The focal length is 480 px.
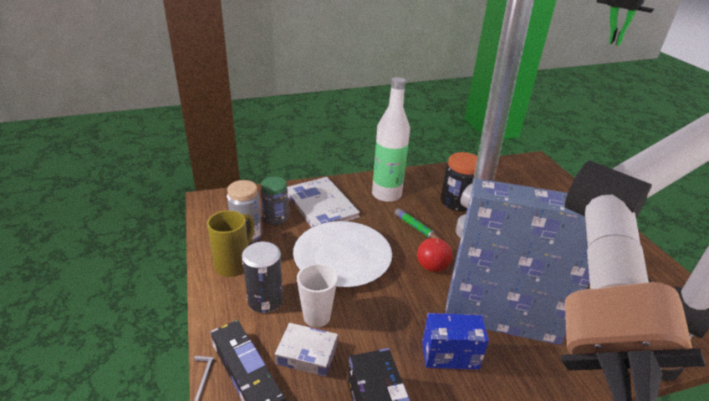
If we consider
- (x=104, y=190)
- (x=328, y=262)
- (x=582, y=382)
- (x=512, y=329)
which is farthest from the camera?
(x=104, y=190)

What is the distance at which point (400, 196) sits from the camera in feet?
3.98

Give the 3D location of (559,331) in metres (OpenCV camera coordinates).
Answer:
(0.358, 0.228, 0.841)

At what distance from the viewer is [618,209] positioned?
466 millimetres

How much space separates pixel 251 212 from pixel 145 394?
1058 mm

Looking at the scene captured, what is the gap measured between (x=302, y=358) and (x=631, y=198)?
0.54 m

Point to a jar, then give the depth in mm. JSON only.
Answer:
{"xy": [274, 200], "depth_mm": 1057}

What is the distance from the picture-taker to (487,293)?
2.731 feet

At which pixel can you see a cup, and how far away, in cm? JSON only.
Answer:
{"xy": [317, 300], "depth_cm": 81.6}

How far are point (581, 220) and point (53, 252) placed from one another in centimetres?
229.9

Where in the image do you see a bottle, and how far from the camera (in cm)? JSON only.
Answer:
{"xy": [391, 147], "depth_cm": 111.4}

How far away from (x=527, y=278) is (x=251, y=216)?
0.54 metres

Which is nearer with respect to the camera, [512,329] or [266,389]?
[266,389]

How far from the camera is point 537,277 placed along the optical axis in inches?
31.05

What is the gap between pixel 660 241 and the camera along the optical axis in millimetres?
2507

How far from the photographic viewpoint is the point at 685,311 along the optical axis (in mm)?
741

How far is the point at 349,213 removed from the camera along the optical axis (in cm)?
112.9

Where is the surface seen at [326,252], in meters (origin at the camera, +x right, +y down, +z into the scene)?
(-0.060, 0.111, 1.027)

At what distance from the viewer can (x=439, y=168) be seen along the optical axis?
1.35 metres

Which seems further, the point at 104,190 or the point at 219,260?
the point at 104,190
